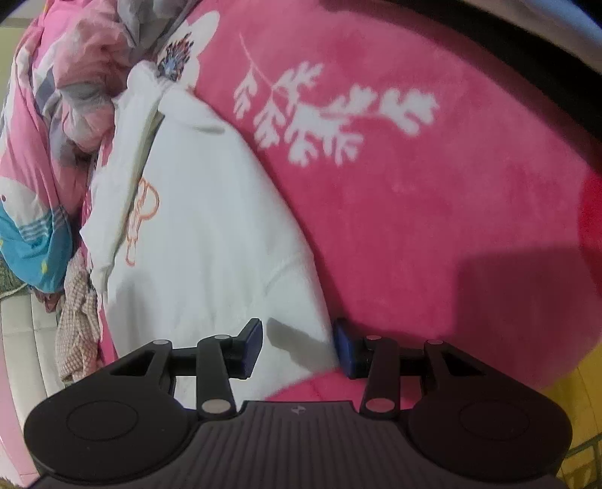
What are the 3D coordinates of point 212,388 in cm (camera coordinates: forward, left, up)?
(6.3, 2.3, -3.2)

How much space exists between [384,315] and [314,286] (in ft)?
0.13

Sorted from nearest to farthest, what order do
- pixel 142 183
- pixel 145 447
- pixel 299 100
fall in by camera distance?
pixel 145 447, pixel 299 100, pixel 142 183

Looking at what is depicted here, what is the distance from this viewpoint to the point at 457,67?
0.340ft

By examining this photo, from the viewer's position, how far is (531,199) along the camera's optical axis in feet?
0.29

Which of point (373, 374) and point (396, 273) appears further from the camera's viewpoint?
point (396, 273)

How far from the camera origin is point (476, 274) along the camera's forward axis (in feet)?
0.35

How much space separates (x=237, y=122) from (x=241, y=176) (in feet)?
0.21

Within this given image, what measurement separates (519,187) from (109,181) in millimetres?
584

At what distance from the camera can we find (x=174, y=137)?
0.27 metres

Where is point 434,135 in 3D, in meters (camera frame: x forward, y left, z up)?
(0.117, -0.064, 0.061)

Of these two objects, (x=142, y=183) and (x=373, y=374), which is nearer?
(x=373, y=374)

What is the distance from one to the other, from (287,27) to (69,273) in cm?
90.0

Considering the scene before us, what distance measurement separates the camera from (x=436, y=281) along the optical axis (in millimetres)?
121

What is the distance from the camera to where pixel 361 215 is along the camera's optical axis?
0.14 m

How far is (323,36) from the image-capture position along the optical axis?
0.514 ft

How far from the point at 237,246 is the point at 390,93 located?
5.68 inches

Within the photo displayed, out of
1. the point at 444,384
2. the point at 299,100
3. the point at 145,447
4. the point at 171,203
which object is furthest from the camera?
the point at 171,203

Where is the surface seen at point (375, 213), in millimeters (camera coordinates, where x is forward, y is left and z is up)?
(139, -37, 24)

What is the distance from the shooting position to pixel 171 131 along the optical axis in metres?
0.28

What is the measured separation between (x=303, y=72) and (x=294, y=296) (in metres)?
0.15

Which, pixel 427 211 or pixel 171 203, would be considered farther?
pixel 171 203

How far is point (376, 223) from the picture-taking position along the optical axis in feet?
0.46
